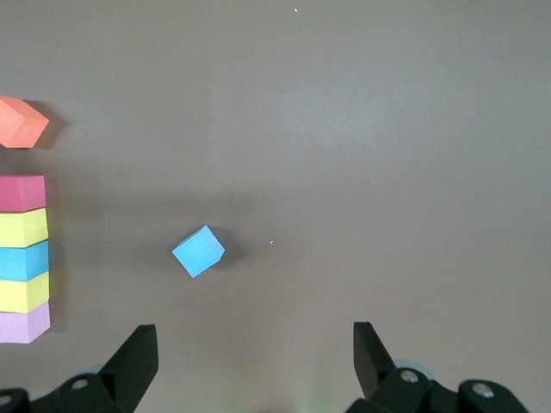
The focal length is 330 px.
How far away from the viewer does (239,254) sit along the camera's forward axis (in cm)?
63.6

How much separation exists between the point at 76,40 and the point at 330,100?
1.491 feet

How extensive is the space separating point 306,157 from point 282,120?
7.6 cm

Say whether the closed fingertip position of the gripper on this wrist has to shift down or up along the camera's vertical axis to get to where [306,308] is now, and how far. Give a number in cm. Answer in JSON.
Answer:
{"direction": "down", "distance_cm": 13.8}

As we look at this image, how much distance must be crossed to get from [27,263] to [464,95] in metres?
0.829

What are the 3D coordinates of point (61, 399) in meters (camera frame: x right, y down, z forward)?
(-0.064, 0.057, 0.098)

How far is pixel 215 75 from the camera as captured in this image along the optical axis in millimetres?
581

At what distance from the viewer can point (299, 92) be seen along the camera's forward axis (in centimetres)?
58.4

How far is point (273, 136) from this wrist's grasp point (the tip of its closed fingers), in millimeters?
473

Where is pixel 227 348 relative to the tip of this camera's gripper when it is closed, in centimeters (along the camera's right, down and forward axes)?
(-8.9, 22.3, 50.6)

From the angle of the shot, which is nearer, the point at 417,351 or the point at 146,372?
the point at 146,372

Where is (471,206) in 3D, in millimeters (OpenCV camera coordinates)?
(360, -2, 614)

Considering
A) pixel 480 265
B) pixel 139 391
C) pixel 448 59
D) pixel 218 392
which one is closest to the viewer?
pixel 139 391

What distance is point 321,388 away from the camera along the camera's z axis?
2.239 ft

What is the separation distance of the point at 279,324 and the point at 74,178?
0.479 metres

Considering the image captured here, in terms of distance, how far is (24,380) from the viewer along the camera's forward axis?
0.688 m

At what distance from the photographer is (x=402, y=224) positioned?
2.040 ft

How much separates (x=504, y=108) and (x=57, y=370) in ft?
3.298

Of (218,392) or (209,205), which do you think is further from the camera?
(218,392)

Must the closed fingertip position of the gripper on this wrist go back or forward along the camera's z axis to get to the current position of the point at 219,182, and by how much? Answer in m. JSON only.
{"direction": "forward", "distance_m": 0.449}

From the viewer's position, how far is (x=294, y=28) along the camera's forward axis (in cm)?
56.6

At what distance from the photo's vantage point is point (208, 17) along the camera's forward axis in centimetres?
56.5

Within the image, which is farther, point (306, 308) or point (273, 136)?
point (306, 308)

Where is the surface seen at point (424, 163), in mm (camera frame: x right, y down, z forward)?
(268, -80, 602)

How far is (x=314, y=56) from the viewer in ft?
1.881

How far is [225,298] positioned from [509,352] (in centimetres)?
57.8

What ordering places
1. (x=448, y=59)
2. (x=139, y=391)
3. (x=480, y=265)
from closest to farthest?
(x=139, y=391) < (x=448, y=59) < (x=480, y=265)
